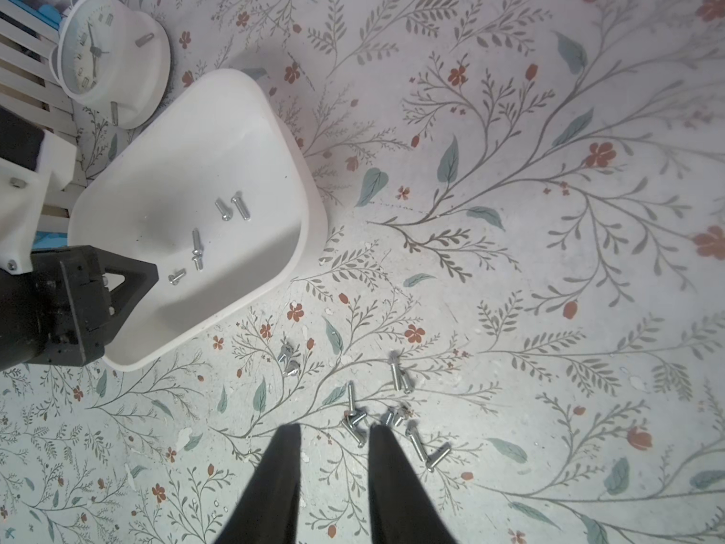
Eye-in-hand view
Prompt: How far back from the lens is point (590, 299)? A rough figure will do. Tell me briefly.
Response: It's about 223 mm away.

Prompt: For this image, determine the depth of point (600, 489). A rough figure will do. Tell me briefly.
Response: The depth is 224 mm.

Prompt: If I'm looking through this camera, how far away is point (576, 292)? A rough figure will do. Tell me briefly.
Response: Its depth is about 225 mm.

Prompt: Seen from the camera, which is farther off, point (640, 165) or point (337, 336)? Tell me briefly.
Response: point (337, 336)

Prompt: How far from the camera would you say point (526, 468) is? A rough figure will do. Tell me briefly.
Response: Somewhere near 236 mm.

